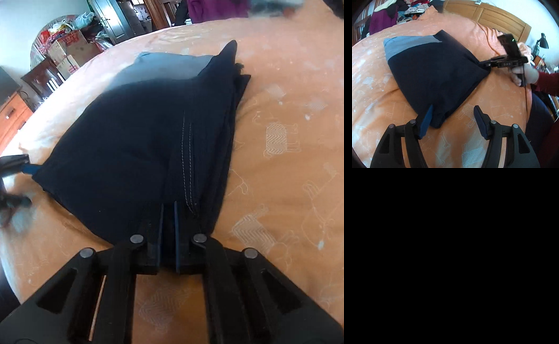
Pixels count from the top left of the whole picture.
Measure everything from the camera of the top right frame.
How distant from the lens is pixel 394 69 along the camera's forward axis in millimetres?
132

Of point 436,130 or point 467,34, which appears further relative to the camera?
point 467,34

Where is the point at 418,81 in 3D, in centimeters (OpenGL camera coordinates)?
(-6.4, 0.8, -12.9)

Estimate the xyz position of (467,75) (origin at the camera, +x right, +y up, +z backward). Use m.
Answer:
(0.026, 0.025, -0.176)

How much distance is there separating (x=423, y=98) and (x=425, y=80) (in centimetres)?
3.2

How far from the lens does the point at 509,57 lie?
0.214 meters

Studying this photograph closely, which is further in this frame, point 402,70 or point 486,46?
point 486,46

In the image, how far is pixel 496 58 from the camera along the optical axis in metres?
0.246

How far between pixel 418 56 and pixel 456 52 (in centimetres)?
11.0

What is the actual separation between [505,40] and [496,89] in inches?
6.19

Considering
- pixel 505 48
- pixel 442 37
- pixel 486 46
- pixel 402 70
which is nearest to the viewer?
pixel 402 70

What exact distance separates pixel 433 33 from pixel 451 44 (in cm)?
27.0

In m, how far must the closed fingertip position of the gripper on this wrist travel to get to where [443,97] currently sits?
0.025

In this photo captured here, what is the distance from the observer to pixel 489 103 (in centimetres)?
16.5

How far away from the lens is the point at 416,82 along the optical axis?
0.127m

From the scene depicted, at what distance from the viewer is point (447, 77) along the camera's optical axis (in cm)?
15.0

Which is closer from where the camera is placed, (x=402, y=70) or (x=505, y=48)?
(x=402, y=70)

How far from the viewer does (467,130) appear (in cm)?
11.8

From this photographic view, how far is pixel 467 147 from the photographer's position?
0.327 ft

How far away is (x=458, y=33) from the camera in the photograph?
0.485 metres

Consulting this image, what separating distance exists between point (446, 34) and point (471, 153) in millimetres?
391

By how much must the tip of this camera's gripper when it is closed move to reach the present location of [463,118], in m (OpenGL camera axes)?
(0.014, -0.022, 0.001)

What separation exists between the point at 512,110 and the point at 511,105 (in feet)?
0.063

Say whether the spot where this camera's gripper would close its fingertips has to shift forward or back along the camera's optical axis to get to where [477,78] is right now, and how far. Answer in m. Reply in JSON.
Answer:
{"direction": "forward", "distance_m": 0.057}

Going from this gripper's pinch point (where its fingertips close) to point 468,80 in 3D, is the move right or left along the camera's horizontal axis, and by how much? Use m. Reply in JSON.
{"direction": "right", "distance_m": 0.028}

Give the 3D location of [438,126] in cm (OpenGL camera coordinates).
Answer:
(-2.6, -6.3, -11.3)

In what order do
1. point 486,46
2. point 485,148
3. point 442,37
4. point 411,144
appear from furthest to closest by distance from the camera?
1. point 486,46
2. point 442,37
3. point 485,148
4. point 411,144
